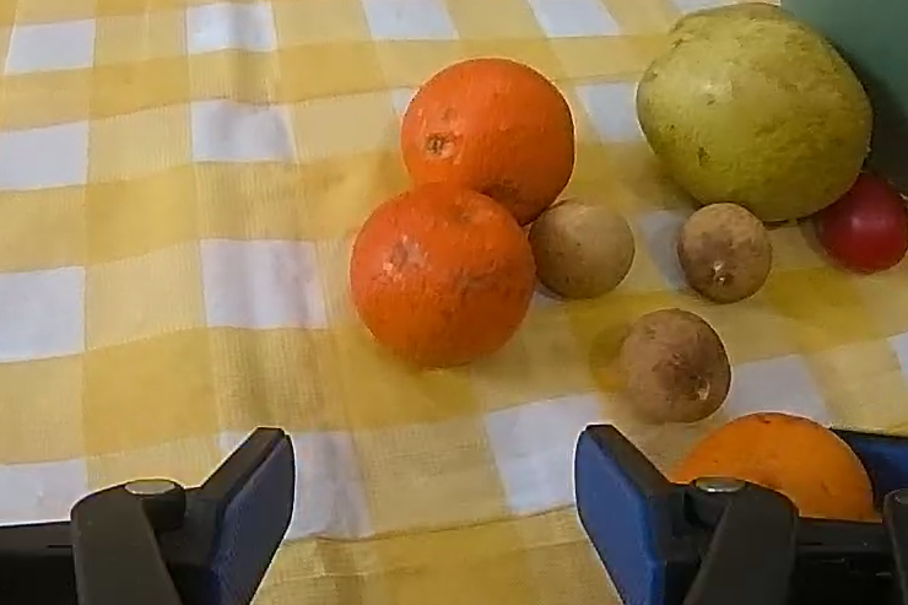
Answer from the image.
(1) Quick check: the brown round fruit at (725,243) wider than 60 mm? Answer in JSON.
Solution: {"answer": false}
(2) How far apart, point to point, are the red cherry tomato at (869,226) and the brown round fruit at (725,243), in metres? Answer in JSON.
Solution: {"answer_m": 0.055}
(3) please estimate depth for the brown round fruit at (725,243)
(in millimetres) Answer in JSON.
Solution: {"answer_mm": 239}
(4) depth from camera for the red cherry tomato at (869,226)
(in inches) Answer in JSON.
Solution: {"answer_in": 10.0}
